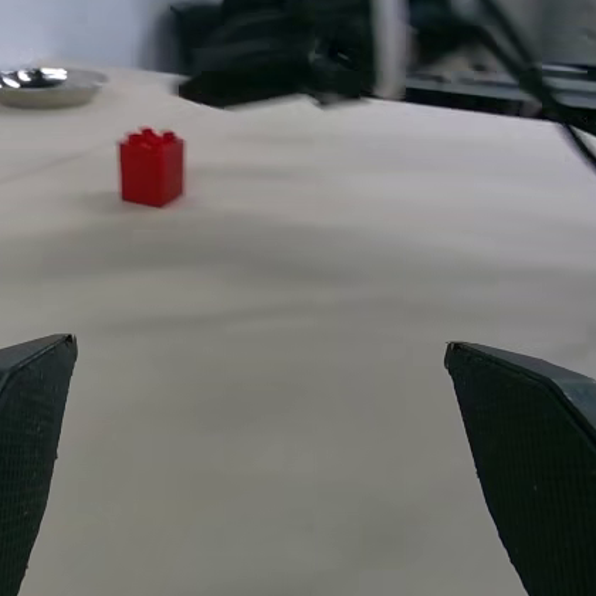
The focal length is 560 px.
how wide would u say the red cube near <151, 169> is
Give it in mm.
42mm
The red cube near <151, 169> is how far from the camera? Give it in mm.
355mm
